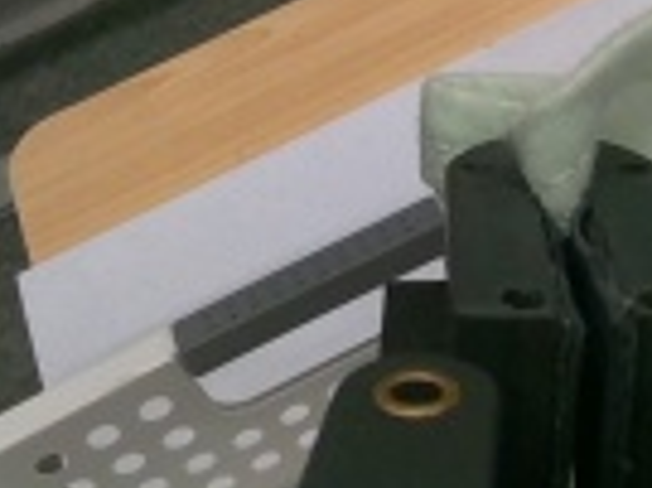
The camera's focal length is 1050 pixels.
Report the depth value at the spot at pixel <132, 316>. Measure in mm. About 382 millimeters.
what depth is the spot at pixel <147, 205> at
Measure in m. The spot at pixel <147, 205> sits about 0.439 meters away.
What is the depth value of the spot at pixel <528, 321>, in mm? 80 millimeters, roughly.
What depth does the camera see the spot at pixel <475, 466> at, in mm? 66 millimeters from the camera.
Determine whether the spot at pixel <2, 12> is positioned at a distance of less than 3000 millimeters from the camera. Yes
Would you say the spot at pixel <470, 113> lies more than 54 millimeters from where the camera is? Yes
